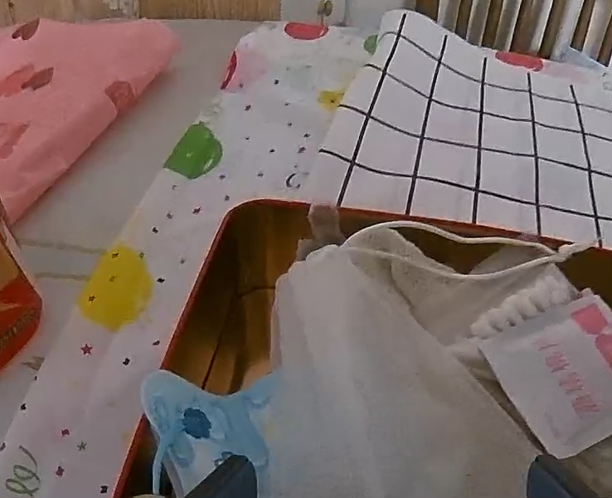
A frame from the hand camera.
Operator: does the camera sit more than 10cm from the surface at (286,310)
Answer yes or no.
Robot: yes
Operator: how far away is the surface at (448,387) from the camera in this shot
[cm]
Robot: 18.0cm
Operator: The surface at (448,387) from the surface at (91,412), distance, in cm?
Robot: 16.0cm
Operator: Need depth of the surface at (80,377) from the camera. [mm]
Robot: 269mm
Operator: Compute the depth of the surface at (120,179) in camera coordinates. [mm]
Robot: 380mm
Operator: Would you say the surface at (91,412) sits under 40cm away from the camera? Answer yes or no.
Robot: yes
